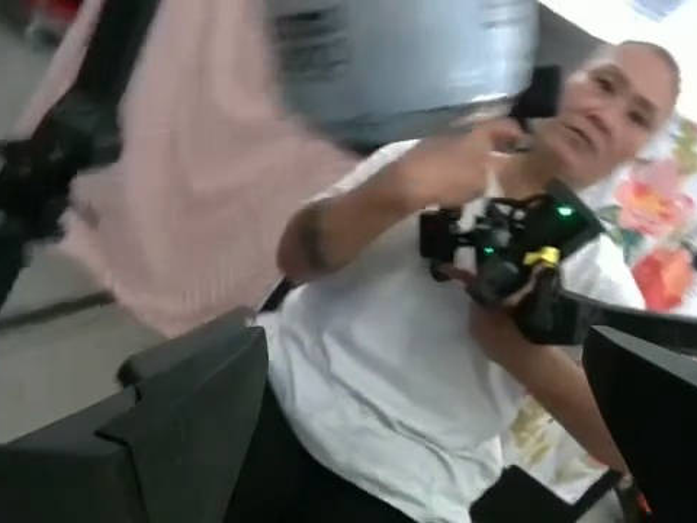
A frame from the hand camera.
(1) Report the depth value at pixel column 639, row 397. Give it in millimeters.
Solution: About 83 mm
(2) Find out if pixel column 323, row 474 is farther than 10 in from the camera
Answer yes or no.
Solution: Yes
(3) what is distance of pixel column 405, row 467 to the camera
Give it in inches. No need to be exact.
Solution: About 20 in
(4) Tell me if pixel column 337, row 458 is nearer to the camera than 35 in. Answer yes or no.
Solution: Yes
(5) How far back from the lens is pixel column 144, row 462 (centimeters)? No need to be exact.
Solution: About 6 cm
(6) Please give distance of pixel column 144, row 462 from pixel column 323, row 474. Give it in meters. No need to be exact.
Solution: About 0.53 m
